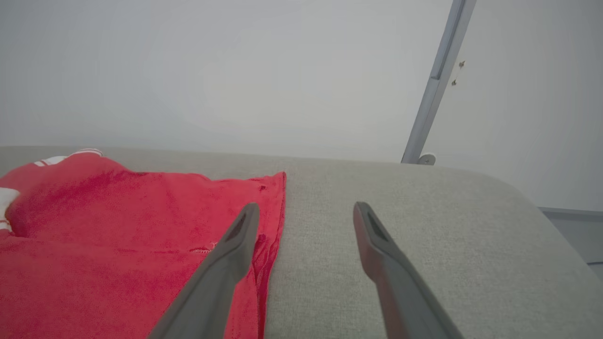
1. If I'm looking through this camera, how far away is the point at x=322, y=40? Answer in m.
0.436 metres
2. The point at x=85, y=270 or the point at x=264, y=50, which one's closer?
the point at x=85, y=270
3. Work out how far the pale wall near x=235, y=70 is from the camera's viewpoint. Answer in m.
0.471 metres
